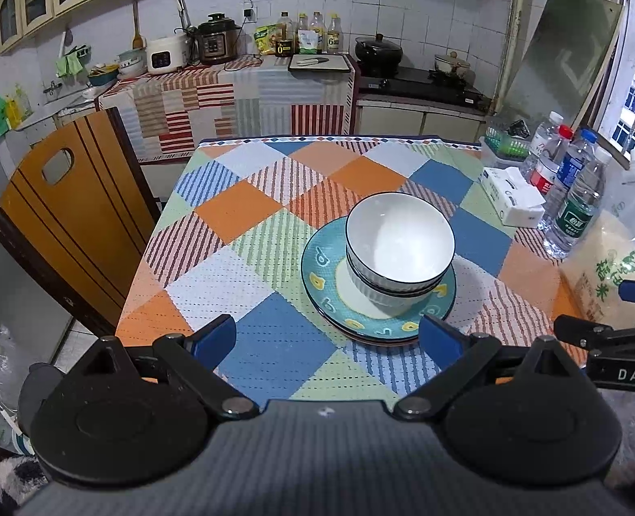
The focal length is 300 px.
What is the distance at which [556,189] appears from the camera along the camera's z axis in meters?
0.430

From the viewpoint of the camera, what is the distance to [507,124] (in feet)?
1.972

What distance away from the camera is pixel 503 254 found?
1.485ft

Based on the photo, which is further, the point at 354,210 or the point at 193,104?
the point at 193,104

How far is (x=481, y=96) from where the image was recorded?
1253mm

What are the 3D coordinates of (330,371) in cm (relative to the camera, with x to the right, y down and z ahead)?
(1.5, 13.2, 33.4)

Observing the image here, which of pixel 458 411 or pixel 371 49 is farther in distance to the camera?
pixel 371 49

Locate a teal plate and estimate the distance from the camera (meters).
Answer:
[320,276], 0.382 meters

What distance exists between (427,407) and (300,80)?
140.1 centimetres

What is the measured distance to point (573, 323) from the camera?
14.2 cm

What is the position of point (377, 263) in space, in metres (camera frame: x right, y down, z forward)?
(0.063, 0.006, 0.315)

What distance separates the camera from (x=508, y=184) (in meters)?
0.504

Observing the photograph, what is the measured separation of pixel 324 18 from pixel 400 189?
4.501 feet

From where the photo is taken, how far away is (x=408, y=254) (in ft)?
1.061

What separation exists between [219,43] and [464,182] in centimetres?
136.1

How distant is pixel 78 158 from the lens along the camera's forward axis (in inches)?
17.96

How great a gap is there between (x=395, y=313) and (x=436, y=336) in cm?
24.6

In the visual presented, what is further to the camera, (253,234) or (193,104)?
(193,104)
